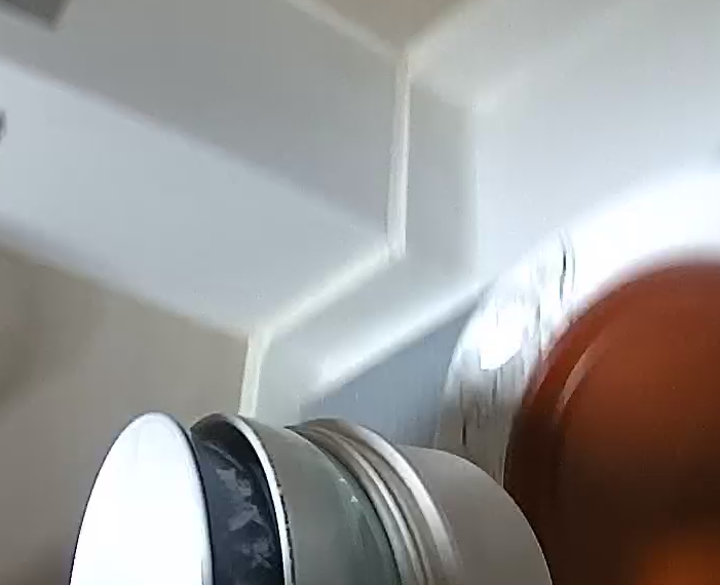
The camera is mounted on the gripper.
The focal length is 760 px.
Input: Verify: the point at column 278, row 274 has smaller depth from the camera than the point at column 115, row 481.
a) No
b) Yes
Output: a
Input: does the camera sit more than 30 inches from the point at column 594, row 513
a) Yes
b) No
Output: b
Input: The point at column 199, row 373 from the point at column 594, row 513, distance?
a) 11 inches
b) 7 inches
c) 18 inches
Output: a
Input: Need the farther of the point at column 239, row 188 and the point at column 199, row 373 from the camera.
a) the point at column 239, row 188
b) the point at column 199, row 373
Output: b
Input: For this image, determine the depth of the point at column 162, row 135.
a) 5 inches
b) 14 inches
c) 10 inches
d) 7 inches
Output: b
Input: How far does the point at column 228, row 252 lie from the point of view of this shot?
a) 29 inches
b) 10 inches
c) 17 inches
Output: c
